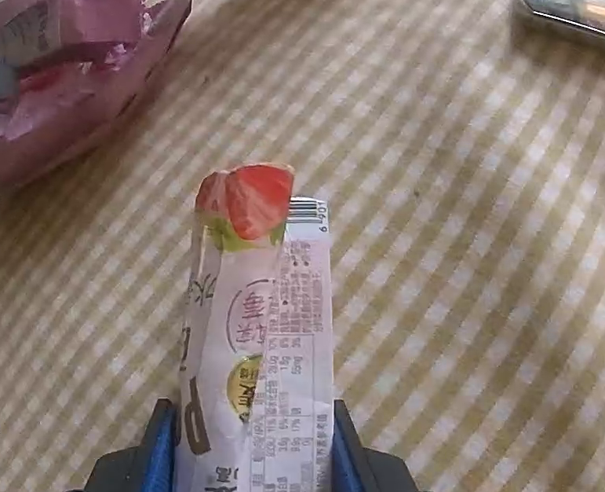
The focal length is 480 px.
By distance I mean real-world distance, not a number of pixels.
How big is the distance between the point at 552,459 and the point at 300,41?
0.17m

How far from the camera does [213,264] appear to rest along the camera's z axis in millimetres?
106

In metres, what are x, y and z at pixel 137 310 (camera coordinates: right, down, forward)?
(-0.057, 0.022, 0.158)

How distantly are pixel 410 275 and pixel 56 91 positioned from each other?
154 millimetres

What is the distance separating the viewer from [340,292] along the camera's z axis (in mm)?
142

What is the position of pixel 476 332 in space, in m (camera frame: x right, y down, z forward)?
(0.049, 0.023, 0.126)

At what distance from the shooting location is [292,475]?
94mm

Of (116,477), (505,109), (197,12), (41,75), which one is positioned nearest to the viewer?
(116,477)

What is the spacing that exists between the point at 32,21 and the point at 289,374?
182 mm

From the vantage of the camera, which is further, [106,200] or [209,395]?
[106,200]

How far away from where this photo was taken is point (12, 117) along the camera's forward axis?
0.17 metres

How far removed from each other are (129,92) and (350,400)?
14.3 centimetres

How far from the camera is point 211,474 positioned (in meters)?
0.09

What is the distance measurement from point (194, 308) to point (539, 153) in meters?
0.12

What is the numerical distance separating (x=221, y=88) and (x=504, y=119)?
111 millimetres

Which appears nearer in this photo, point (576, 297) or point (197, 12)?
point (576, 297)

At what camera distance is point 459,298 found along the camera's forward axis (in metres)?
0.13

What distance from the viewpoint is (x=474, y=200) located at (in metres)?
0.14

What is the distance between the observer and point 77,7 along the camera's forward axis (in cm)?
16.0

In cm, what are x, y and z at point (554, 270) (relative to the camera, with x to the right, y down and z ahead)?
(7.3, 0.5, 12.5)

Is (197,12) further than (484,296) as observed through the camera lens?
Yes

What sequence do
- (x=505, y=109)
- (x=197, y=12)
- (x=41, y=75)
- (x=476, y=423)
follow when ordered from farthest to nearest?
(x=197, y=12)
(x=41, y=75)
(x=505, y=109)
(x=476, y=423)

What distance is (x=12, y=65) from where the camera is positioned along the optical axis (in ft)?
0.60
